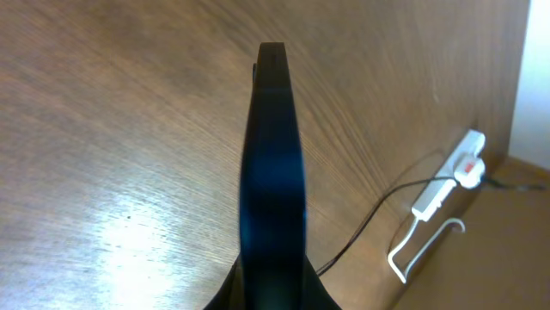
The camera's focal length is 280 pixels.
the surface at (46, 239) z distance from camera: 180 millimetres.
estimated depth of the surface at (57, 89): 149 millimetres.
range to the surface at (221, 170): 239 millimetres.
